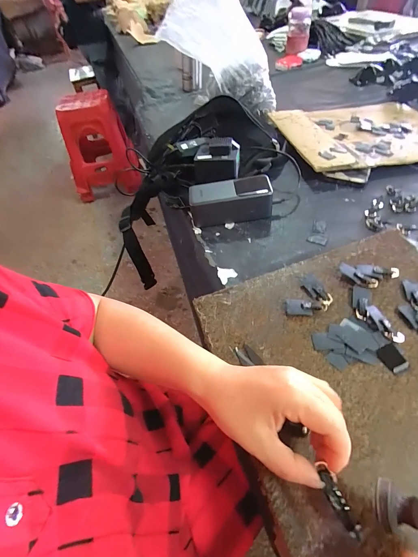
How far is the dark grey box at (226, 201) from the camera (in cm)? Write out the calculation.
Endpoints: (189, 207), (273, 194)
True size ~ 13.6 cm
Apparent size = sqrt((273 - 189)**2 + (207 - 194)**2) = 85 px
Focal length ~ 280 px
Distance from the camera = focal length * true size / apparent size = 280 * 13.6 / 85 = 44.8 cm
